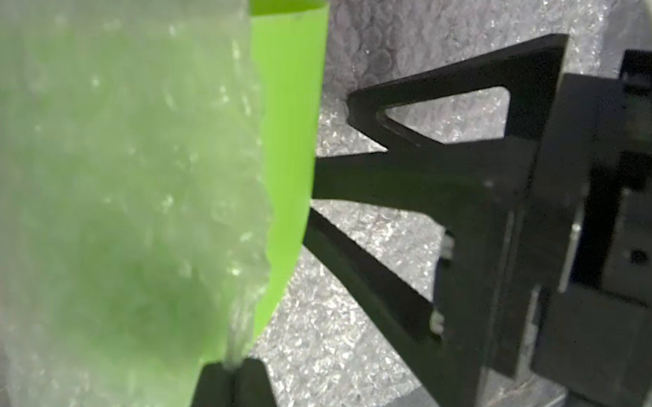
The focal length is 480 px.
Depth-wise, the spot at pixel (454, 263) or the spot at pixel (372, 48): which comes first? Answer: The spot at pixel (454, 263)
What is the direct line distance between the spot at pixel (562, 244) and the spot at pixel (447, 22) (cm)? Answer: 14.2 cm
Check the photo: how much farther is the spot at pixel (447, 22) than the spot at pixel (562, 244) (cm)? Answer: 11.3 cm
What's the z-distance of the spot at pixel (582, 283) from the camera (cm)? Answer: 12.5 cm
